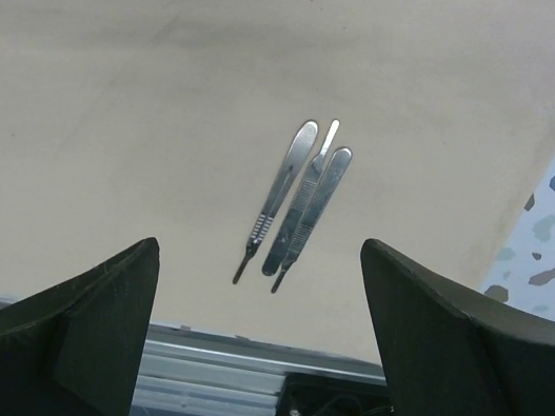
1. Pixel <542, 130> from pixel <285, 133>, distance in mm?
153 mm
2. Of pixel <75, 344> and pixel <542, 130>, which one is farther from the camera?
pixel <542, 130>
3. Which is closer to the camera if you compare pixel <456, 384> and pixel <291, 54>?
pixel <456, 384>
